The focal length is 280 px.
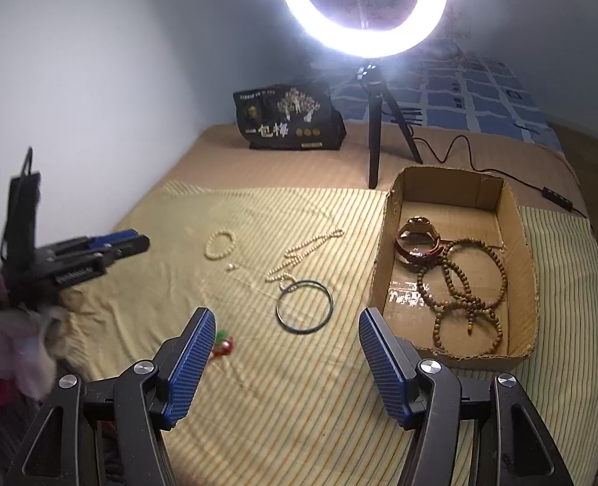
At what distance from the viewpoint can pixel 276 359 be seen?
0.298 metres

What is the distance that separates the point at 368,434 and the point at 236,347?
185 mm

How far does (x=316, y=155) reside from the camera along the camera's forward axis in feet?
1.859

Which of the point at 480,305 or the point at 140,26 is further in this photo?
the point at 140,26

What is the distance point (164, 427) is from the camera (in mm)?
61

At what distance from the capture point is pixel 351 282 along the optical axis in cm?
34.2

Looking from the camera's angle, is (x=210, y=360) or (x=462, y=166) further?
(x=462, y=166)

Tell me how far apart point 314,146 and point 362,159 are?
0.112 metres

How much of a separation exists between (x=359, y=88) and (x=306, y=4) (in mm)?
567

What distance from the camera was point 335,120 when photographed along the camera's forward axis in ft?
1.732

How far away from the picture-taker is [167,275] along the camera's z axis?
0.429 meters

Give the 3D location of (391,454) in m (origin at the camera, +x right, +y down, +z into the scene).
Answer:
(0.091, 0.201, 0.198)

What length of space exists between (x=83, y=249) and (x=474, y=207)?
52.0cm

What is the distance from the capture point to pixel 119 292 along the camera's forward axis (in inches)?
16.96

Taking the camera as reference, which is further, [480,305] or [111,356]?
[111,356]

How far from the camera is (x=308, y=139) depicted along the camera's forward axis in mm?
564

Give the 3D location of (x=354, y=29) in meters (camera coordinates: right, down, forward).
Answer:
(0.086, -0.314, 0.316)

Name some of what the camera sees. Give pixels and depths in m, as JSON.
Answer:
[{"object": "cardboard box", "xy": [523, 256], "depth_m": 0.243}]
